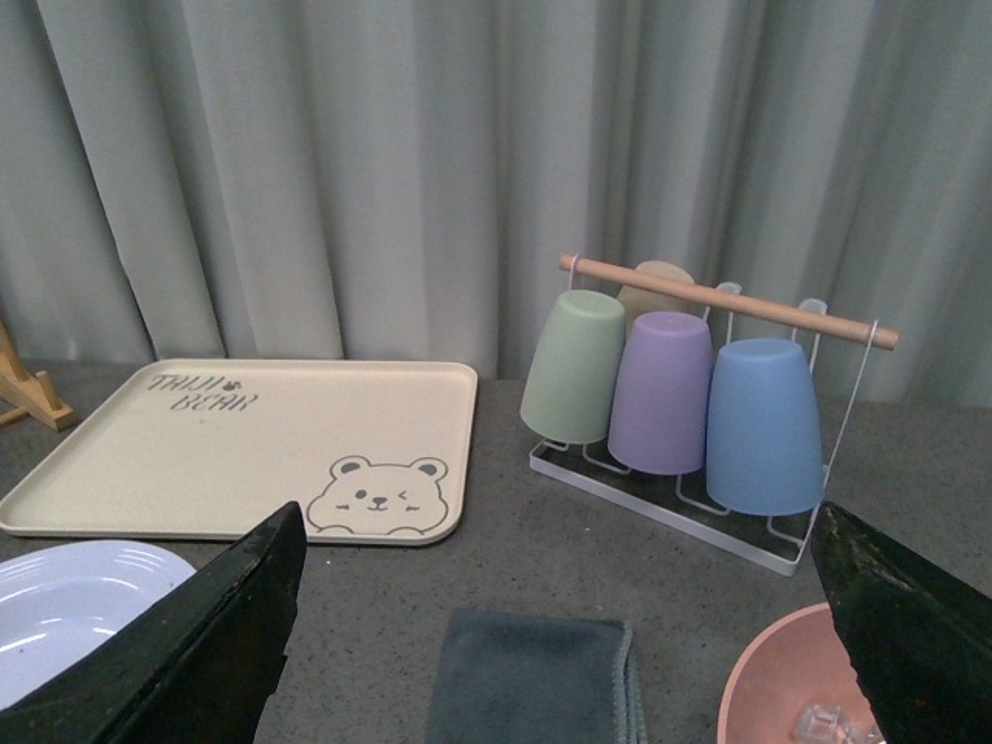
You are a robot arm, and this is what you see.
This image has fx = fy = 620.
If a curtain were drawn across the photo starting from the right edge, would the pink bowl at x=772, y=690 be hidden before the centre is?
[A] no
[B] yes
[B]

For someone facing the lens head-on, which arm, left or right, would have to reach across their body to touch the pink bowl at x=772, y=690?
[A] right
[B] left
[A]

If the cup rack at x=676, y=502 had to be moved to sit on the centre marker, should it go left or right?
[A] right
[B] left
[B]

